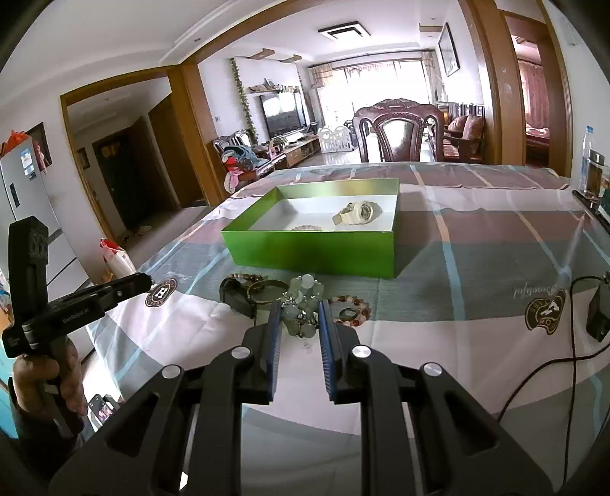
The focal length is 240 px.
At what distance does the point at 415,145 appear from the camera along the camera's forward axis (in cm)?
91.3

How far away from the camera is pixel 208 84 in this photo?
2.791 m

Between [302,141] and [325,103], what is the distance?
1756 millimetres

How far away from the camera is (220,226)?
0.600m

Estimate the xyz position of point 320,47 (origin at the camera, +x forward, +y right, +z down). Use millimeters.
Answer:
(3671, 411, -4337)

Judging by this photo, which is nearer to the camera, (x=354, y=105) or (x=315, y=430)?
(x=315, y=430)

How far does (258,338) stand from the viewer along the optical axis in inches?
3.40

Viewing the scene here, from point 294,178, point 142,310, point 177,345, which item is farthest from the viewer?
point 294,178

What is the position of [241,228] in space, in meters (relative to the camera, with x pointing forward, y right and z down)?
(0.425, -0.111, -0.037)

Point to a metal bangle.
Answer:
[267, 290]

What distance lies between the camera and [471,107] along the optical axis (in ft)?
6.519

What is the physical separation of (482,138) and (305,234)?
103.91 inches

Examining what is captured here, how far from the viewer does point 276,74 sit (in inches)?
158.75

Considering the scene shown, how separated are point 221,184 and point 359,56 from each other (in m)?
4.688

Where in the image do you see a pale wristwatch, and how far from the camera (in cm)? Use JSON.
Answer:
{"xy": [356, 211], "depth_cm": 41.5}

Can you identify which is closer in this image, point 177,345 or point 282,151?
point 177,345

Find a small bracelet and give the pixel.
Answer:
[307, 227]

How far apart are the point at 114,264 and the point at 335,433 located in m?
2.529

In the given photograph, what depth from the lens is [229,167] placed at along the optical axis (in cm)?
306.4

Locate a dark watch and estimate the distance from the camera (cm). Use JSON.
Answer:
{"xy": [234, 295], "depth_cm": 30.9}

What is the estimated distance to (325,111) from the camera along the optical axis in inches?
209.32
